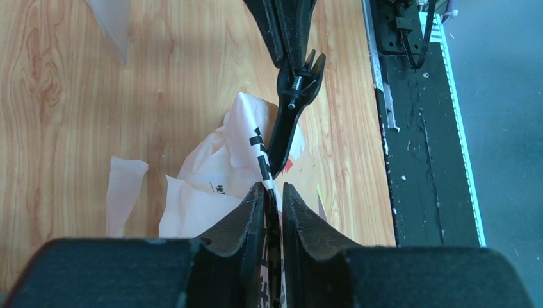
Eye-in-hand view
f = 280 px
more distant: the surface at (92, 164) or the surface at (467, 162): The surface at (467, 162)
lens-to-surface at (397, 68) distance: 373 millimeters
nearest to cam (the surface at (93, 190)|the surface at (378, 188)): The surface at (93, 190)
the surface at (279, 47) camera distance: 139 millimeters
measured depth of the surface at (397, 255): 34 millimeters
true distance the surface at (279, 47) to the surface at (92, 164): 226 millimeters
